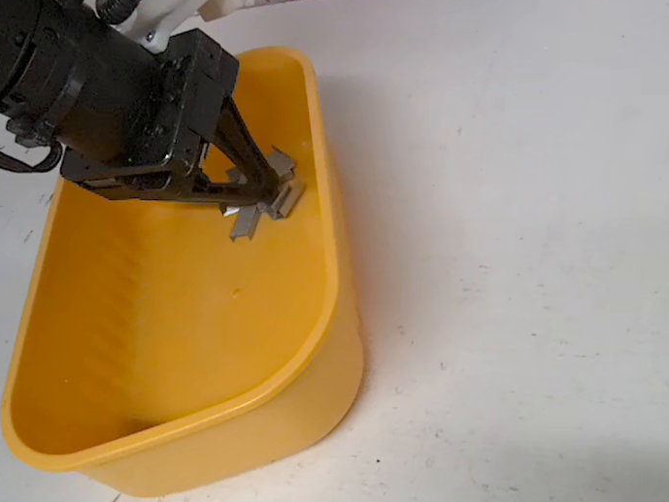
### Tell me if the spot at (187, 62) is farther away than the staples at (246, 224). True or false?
false

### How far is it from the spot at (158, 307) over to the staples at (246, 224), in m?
Roughly 0.070 m.

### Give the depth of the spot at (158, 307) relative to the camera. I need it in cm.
Somewhere near 41.1 cm.

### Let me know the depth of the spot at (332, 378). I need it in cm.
I'd estimate 28.1 cm.

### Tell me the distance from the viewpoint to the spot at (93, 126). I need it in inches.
It's 12.7 in away.

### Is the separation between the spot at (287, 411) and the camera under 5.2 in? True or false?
false

